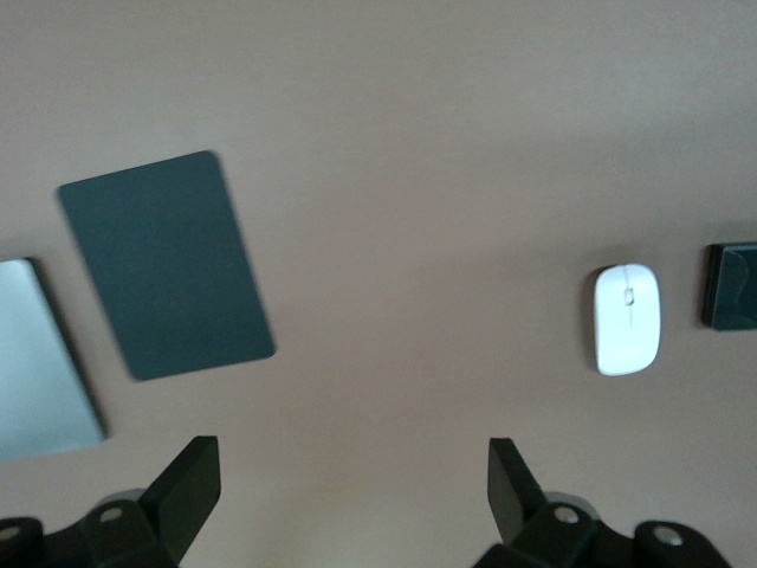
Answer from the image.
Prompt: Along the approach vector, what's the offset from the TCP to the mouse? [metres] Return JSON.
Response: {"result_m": 0.261}

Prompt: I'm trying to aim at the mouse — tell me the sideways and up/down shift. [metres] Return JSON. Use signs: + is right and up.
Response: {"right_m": 0.236, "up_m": 0.038}

